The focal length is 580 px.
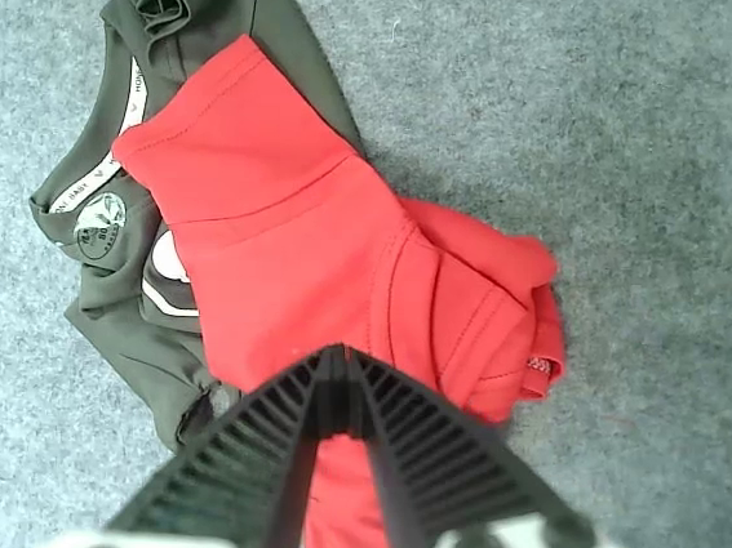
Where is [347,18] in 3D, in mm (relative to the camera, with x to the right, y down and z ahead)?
(-9, -135, 306)

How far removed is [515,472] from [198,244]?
22.1 centimetres

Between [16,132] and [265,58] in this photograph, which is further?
[16,132]

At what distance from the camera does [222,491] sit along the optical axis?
85mm

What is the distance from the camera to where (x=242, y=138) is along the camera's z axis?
0.291 metres

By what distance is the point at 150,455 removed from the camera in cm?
31.3

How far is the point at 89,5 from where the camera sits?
0.335 meters

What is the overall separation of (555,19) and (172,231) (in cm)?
21.7

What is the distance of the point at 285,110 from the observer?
11.62 inches

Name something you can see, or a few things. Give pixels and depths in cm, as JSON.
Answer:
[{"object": "dark olive shirt", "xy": [248, 9], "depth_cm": 30.7}, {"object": "crumpled red shirt", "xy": [294, 248], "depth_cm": 25.5}]

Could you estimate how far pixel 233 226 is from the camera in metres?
0.272

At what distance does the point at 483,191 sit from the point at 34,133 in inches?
10.05

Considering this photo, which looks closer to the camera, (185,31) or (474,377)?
(474,377)

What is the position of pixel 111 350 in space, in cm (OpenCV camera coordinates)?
(-13.1, 3.9, 30.6)

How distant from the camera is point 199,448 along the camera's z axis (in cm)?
9.5

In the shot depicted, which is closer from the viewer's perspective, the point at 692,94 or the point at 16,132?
the point at 692,94

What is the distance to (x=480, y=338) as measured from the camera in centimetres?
24.5

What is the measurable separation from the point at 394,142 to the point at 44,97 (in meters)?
0.205
